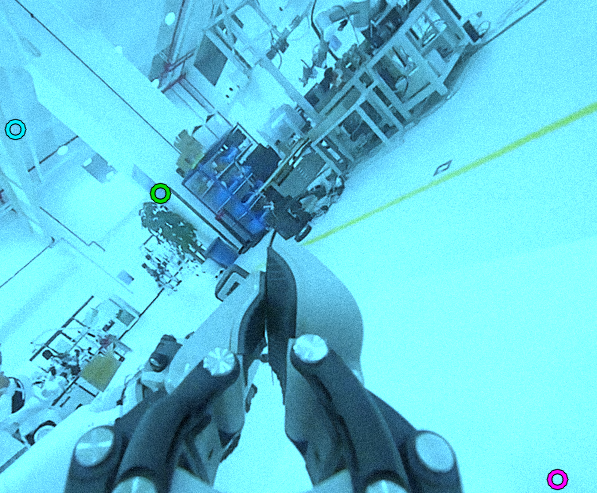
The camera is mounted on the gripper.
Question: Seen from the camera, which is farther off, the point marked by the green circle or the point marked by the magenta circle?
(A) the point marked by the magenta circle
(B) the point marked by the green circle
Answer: B

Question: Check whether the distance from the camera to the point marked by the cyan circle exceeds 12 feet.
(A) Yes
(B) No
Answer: A

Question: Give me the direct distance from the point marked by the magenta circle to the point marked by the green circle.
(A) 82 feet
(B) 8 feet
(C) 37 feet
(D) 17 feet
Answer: D

